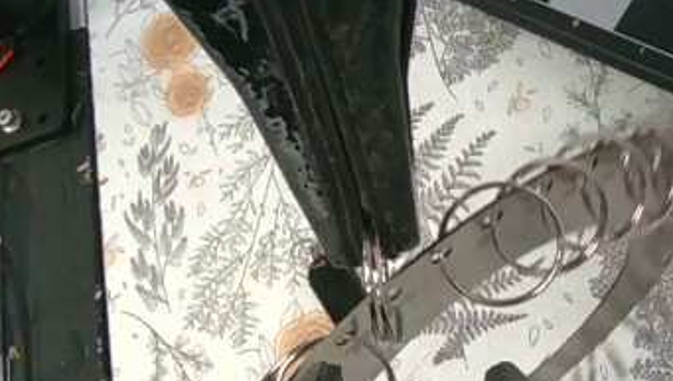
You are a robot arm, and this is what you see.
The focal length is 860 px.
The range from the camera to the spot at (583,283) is 382 millimeters.
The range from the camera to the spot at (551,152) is 411 millimeters.
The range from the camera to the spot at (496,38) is 446 millimeters.
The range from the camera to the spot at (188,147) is 490 millimeters.
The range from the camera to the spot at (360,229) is 134 millimeters.
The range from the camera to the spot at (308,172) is 126 millimeters.
